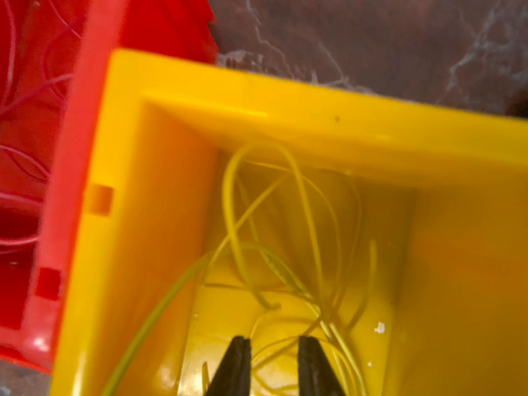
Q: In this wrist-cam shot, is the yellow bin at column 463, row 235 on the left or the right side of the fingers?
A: right
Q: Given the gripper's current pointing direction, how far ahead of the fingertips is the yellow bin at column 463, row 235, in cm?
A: 1.9 cm
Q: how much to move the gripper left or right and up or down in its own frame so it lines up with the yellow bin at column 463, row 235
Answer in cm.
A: right: 6.5 cm, up: 3.0 cm
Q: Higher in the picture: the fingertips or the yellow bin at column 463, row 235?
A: the yellow bin at column 463, row 235
